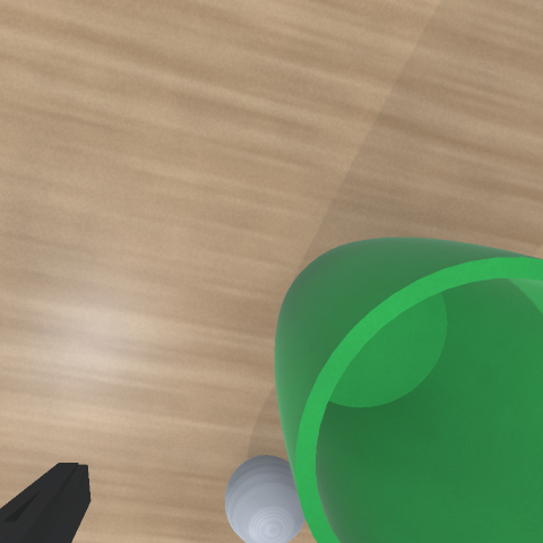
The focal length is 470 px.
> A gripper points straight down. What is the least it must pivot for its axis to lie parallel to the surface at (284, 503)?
54 deg
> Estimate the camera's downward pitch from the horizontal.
76 deg
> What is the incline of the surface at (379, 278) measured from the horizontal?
89 deg
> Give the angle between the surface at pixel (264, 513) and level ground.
25 deg
